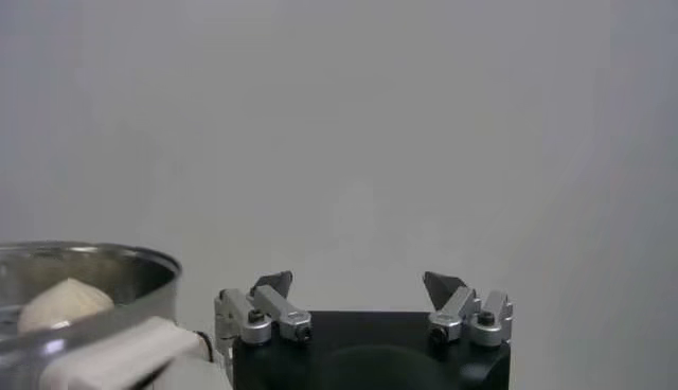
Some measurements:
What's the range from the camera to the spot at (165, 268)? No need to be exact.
39 centimeters
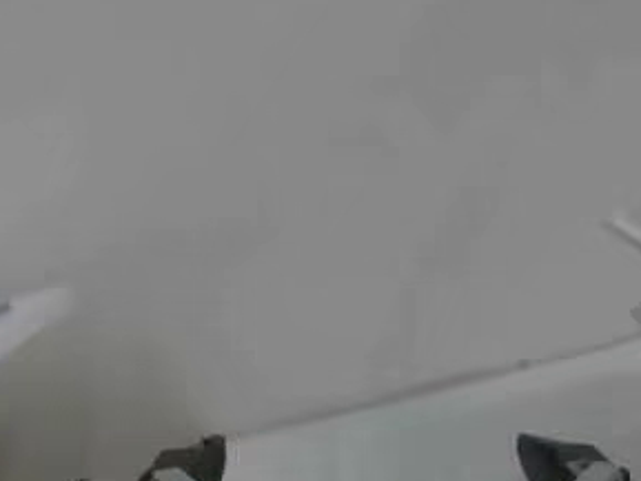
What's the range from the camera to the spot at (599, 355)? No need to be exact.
72 centimeters
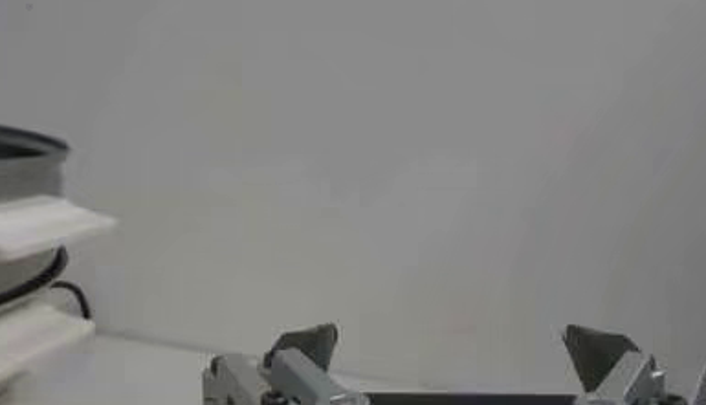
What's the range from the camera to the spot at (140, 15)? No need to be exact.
65 centimeters
